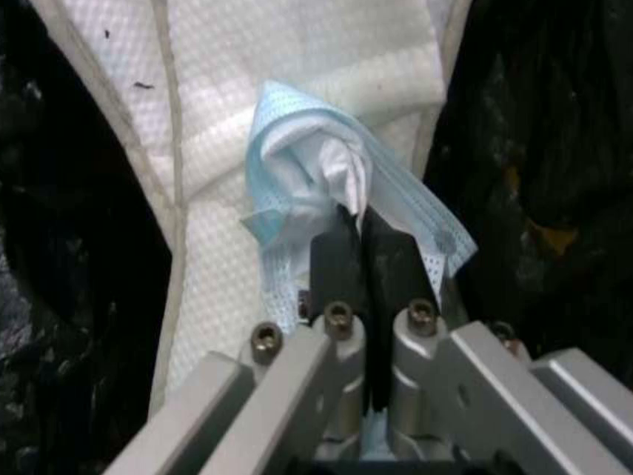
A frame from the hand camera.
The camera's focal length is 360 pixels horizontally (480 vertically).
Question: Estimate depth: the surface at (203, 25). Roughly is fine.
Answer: The camera is 5 inches from the surface at (203, 25).

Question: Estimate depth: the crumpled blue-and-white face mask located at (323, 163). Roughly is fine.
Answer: The camera is 5 inches from the crumpled blue-and-white face mask located at (323, 163).

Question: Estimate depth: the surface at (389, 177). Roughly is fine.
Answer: The camera is 5 inches from the surface at (389, 177).

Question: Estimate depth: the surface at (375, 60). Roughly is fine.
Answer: The camera is 5 inches from the surface at (375, 60).

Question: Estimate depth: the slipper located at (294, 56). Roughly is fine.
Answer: The camera is 5 inches from the slipper located at (294, 56).

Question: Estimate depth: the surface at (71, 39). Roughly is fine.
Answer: The camera is 5 inches from the surface at (71, 39).

